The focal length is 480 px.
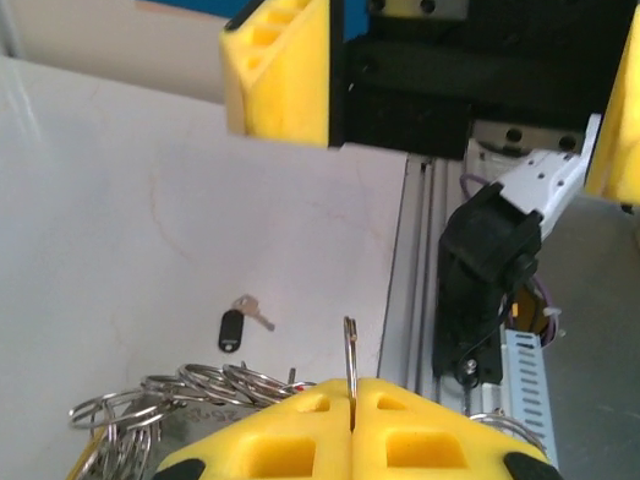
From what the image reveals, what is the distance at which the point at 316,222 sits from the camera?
60.9cm

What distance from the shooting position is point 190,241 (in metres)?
0.564

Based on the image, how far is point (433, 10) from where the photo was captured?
175 mm

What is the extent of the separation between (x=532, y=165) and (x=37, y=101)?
689 mm

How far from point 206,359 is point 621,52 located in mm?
416

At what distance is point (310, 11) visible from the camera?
15.7 cm

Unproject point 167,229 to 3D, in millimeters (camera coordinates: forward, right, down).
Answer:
(573, -178, -13)

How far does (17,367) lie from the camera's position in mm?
442

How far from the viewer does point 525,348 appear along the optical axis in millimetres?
511

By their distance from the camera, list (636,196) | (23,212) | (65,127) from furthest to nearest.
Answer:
(65,127) > (23,212) > (636,196)

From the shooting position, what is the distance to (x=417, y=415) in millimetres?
75

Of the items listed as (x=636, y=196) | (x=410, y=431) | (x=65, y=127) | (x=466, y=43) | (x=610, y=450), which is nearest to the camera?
(x=410, y=431)

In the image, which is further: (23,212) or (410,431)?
(23,212)

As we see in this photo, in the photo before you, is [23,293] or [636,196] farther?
[23,293]

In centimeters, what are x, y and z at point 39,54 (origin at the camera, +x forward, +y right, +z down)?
(81.8, -46.9, -31.1)

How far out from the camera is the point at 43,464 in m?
0.391

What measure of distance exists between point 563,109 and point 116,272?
0.475 m

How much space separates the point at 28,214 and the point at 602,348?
2.188 ft

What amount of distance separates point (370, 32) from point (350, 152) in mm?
531

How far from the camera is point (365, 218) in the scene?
623 mm

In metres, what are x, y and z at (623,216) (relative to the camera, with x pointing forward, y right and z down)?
(0.686, 0.451, -0.035)

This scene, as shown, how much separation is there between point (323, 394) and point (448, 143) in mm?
131

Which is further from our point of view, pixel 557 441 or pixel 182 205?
pixel 182 205
